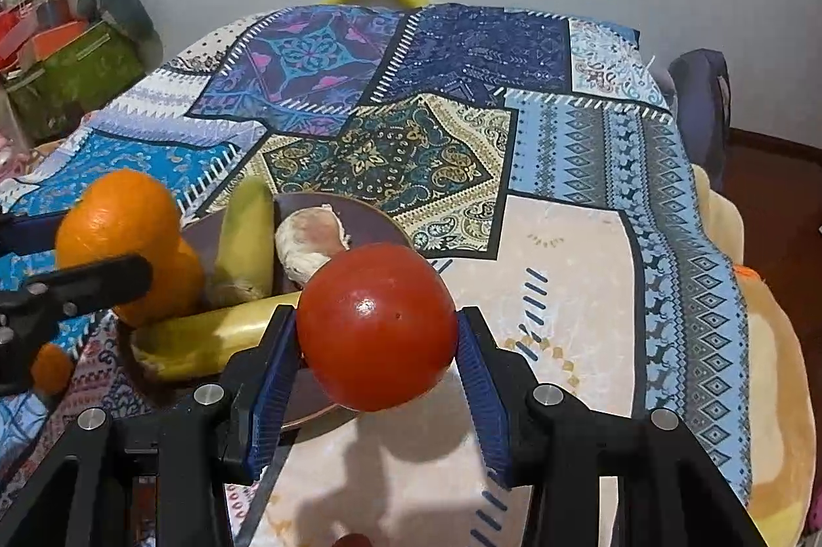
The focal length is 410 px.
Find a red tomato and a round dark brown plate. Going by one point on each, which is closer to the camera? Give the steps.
Red tomato: pixel (377, 324), depth ≈ 10.5 cm
Round dark brown plate: pixel (366, 224), depth ≈ 27.4 cm
Depths: 10.5 < 27.4
Answer: red tomato
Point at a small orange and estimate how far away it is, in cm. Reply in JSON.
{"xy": [176, 289], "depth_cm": 19.9}
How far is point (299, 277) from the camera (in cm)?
23.2
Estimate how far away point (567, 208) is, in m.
0.275
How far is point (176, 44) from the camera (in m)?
1.360
